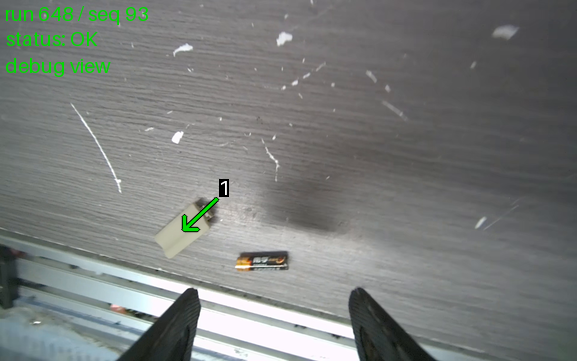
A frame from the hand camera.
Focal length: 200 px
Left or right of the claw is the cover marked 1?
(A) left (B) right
(A)
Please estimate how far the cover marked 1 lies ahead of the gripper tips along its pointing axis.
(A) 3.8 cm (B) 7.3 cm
(B)
